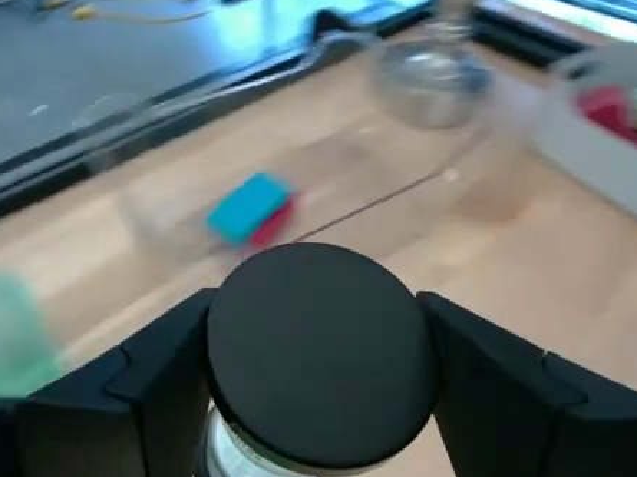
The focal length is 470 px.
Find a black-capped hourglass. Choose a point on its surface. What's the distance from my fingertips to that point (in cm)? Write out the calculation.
Where the fingertips would meet: pixel (314, 310), depth ≈ 11.0 cm
Black-capped hourglass: pixel (313, 343), depth ≈ 9.0 cm
Forward = object depth - fingertip depth = 9.0 - 11.0 = -2.0 cm
Right of the fingertips ≈ -0.2 cm
Down from the fingertips ≈ 0.3 cm
Distance = √(forward² + right² + down²) = √((-2.0)² + (-0.2)² + 0.3²) = 2.0 cm
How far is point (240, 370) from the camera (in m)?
0.086
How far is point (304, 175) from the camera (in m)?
0.441
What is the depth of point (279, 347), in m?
0.089
